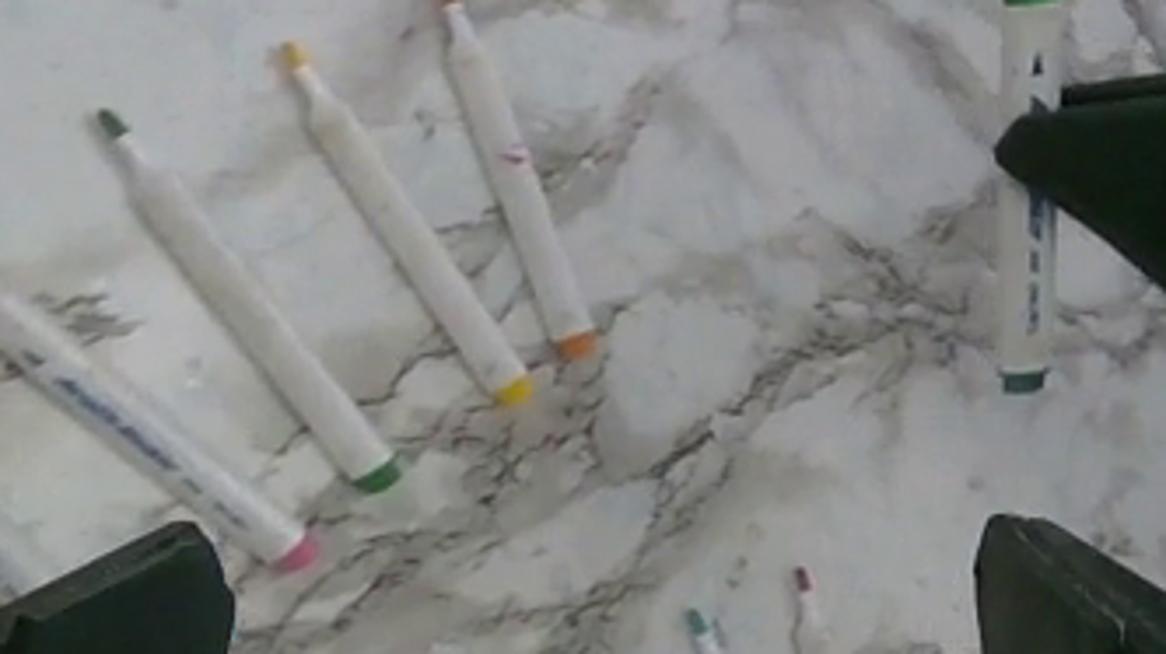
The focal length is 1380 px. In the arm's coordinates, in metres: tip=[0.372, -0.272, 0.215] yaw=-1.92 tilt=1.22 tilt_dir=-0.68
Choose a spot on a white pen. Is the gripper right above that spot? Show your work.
White pen: at (376, 194)
Spot straight below the gripper: (13, 621)
Error right in the picture ≈ 0.077 m
Error up in the picture ≈ 0.112 m
Picture right, in the arm's axes = (cos(yaw), sin(yaw)) = (cos(-1.92), sin(-1.92)) = (-0.342, -0.940)
Picture up, in the arm's axes = (-sin(yaw), cos(yaw)) = (0.940, -0.342)
Move = error right · picture right + error up · picture up = 0.077 · (-0.342, -0.940) + 0.112 · (0.940, -0.342) = (0.079, -0.111) m
New position = tip + move = (0.372, -0.272) + (0.079, -0.111) = (0.451, -0.383) m
Distance to move = √(0.079² + (-0.111)²) = 0.136 m
Lined up (within 0.02 m)? 0.136 ≥ 0.02, so no
